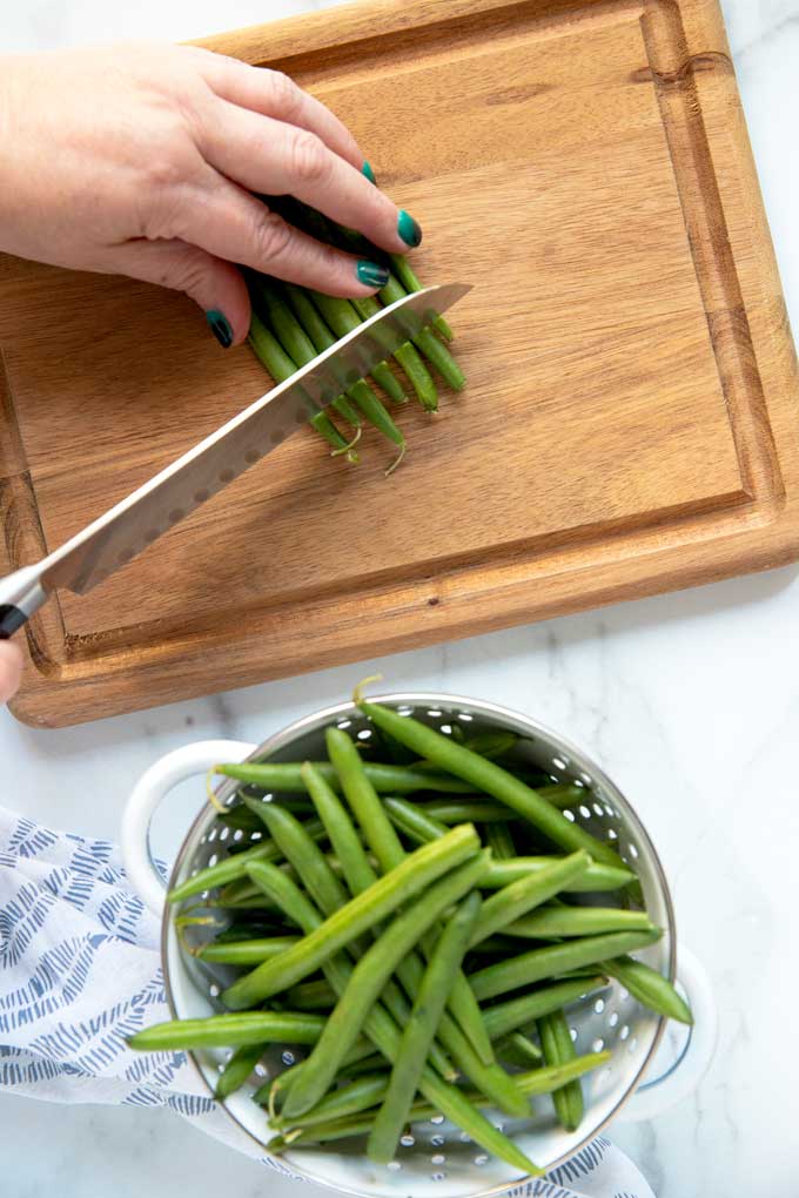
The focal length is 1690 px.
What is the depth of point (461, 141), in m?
0.772
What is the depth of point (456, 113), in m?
0.772
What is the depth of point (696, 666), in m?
0.810
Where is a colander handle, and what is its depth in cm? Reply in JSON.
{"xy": [150, 801], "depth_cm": 66.6}
